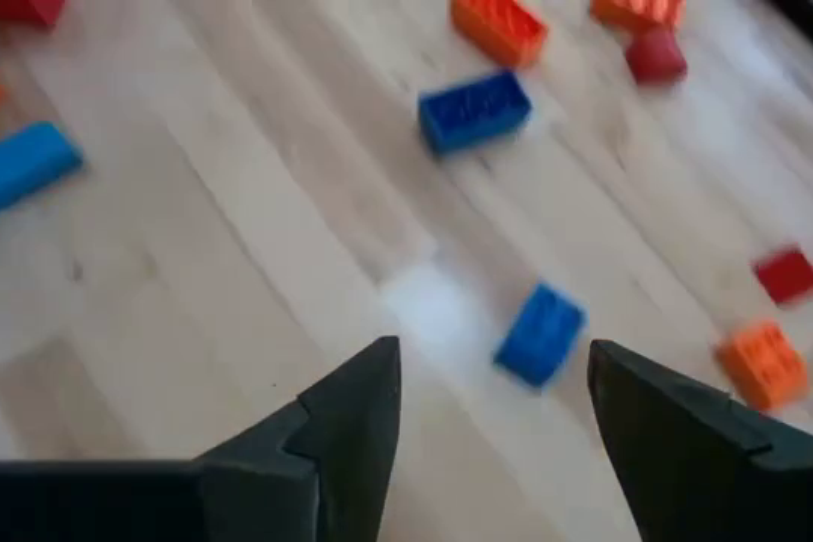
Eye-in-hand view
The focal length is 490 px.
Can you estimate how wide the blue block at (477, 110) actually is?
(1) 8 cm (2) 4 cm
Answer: 2
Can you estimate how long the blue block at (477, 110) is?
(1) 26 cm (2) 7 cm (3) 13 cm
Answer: 2
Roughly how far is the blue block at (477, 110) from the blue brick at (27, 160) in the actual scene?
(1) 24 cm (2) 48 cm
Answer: 1
